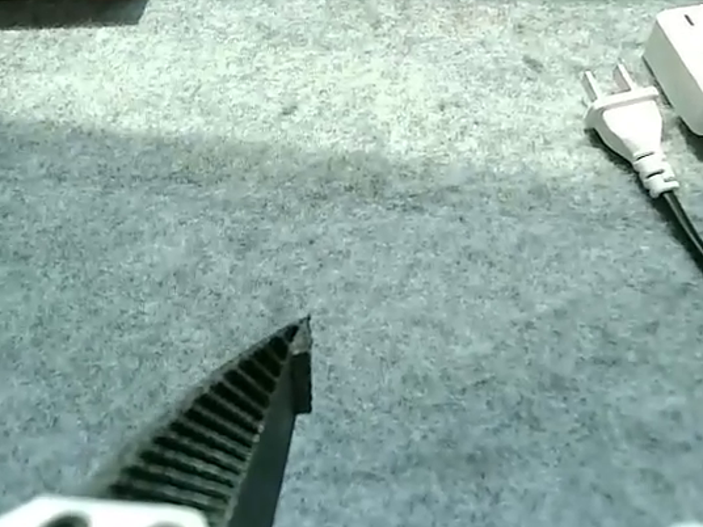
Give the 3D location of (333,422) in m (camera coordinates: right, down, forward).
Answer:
(-0.005, 0.047, 0.176)

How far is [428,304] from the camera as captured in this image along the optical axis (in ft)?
0.623

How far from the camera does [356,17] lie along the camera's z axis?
10.02 inches

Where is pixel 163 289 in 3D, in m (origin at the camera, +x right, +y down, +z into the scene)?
(-0.064, 0.009, 0.203)

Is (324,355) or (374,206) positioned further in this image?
(374,206)

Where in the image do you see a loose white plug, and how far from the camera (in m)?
(626, 121), 0.202 m

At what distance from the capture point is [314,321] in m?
0.191

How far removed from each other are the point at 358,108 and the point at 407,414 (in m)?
0.120

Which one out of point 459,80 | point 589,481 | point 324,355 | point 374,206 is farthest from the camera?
point 459,80

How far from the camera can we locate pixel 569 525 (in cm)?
15.9

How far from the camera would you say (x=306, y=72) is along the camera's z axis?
0.796 ft

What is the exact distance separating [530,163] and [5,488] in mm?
198

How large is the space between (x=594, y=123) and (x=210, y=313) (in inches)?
5.84

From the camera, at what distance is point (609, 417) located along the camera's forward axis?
0.170 metres

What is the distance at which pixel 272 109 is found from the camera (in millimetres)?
235

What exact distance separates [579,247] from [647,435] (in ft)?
0.196

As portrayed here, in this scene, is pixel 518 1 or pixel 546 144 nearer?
pixel 546 144

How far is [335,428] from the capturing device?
17.5 centimetres
